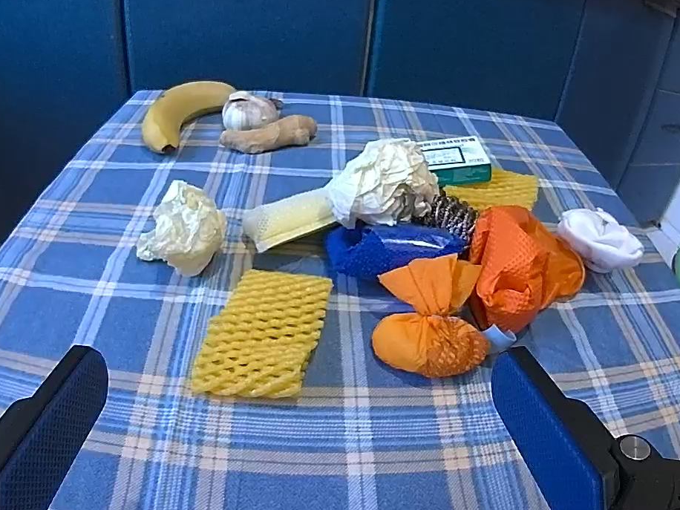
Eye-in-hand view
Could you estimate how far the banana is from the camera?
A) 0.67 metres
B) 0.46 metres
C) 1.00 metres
B
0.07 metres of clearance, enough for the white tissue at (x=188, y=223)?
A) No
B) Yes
B
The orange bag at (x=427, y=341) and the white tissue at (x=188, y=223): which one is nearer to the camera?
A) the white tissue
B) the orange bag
B
